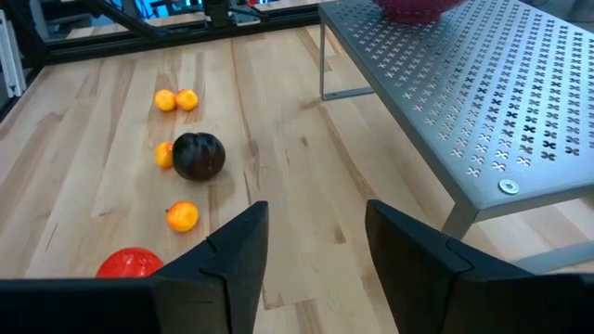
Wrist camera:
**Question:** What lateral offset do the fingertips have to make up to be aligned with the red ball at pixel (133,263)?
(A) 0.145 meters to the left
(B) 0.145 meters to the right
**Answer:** A

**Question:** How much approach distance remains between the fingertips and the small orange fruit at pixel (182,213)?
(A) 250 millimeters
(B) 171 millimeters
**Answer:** B

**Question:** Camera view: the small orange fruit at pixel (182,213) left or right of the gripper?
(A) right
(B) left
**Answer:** B

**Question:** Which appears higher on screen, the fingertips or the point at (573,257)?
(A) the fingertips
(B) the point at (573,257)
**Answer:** A

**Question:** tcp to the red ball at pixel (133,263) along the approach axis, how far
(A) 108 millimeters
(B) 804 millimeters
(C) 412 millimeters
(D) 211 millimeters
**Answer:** A

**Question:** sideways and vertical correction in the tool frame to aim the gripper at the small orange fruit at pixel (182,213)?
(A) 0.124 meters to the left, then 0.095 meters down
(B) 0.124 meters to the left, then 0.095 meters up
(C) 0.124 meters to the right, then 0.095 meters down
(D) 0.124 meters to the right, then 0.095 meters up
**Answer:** A

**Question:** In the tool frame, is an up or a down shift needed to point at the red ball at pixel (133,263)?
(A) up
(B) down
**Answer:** B

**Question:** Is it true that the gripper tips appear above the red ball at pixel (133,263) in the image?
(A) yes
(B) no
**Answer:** A

